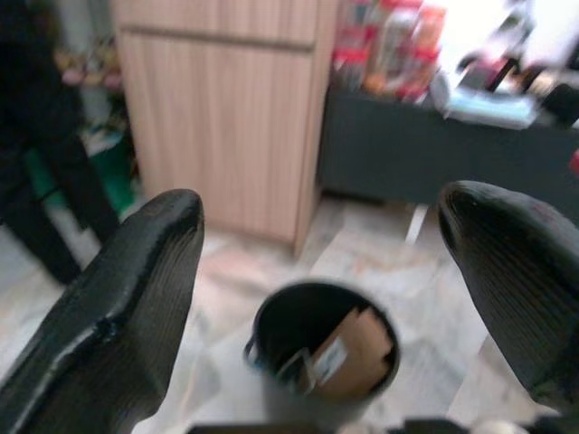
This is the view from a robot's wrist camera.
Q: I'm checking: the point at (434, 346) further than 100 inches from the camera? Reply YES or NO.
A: NO
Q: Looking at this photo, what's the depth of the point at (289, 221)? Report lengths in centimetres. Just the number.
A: 123.8
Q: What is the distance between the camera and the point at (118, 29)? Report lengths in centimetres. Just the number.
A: 103.6
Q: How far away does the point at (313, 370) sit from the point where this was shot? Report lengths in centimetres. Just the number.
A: 88.0
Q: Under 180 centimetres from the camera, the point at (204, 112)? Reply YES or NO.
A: YES
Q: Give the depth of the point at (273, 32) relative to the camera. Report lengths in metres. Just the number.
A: 0.928
